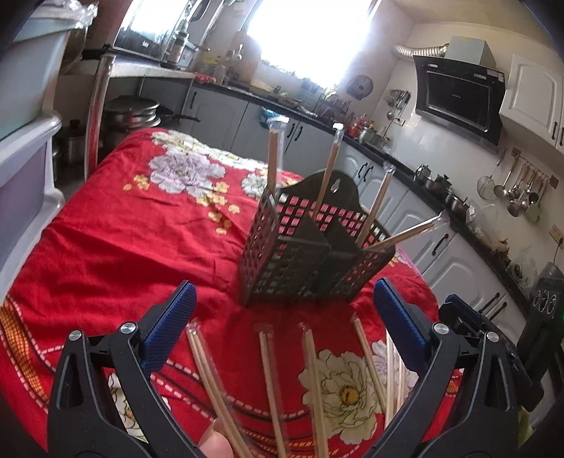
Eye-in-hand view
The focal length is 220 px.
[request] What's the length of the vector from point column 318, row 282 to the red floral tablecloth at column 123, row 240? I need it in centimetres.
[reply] 24.8 cm.
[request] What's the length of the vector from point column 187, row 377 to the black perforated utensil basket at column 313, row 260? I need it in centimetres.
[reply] 17.1 cm.
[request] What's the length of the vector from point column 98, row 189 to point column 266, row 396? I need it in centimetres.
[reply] 37.4 cm.
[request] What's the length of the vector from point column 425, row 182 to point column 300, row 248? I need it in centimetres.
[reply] 123.0 cm.
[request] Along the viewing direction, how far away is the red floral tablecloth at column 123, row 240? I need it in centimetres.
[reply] 21.5 cm.
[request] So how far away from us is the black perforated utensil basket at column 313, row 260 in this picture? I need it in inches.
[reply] 8.8 in.
